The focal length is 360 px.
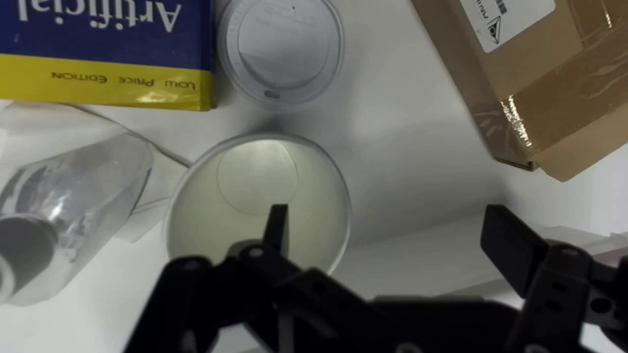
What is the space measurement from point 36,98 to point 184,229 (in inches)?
4.52

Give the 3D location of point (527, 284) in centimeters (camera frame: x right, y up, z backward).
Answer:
(7.5, -3.8, -12.8)

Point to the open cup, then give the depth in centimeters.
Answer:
(259, 181), 26.7 centimeters

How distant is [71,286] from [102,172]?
14.0 centimetres

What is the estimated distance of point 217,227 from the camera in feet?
0.76

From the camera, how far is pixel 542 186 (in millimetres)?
324

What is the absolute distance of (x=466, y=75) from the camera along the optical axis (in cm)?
26.4

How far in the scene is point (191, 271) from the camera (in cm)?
10.4

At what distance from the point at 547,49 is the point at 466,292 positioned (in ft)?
0.56

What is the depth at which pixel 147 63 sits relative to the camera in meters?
0.21

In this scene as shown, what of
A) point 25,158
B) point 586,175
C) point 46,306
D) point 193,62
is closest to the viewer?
point 193,62

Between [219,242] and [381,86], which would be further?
[381,86]

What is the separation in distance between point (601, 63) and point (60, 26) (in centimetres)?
33.6

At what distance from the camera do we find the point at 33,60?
197 millimetres

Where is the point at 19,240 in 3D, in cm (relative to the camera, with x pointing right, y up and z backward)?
(-11.4, -2.4, -13.8)

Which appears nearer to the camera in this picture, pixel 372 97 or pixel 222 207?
pixel 222 207

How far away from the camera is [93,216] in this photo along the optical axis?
0.18 m

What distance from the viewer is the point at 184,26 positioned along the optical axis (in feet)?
0.68
